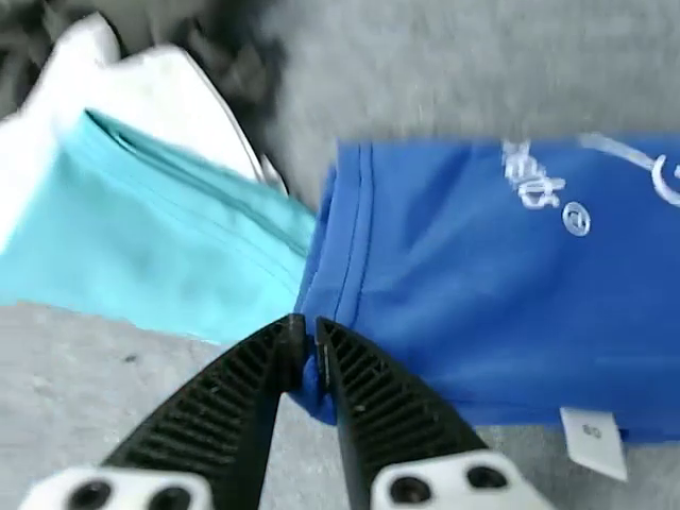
Operator: Which one is farther, camera-wise: the spot at (345, 111) or the spot at (391, 444)? Answer in JSON.
Robot: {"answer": "spot at (345, 111)"}
Operator: What's the camera's distance to the spot at (39, 267) (centimetres)? No need to be exact. Answer in JSON.
Robot: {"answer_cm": 23}
Operator: How far do you reckon the spot at (420, 121) is from the spot at (91, 162) (centimetres)? No need to be exact. Answer in JSON.
Robot: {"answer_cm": 16}
Operator: How far is the spot at (91, 162) from me, looking through this camera (centimetres)? No need to be exact. Answer in JSON.
Robot: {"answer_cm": 23}
Operator: What distance is the spot at (75, 181) from the camera at (centimetres)? No need to be exact. Answer in JSON.
Robot: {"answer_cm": 23}
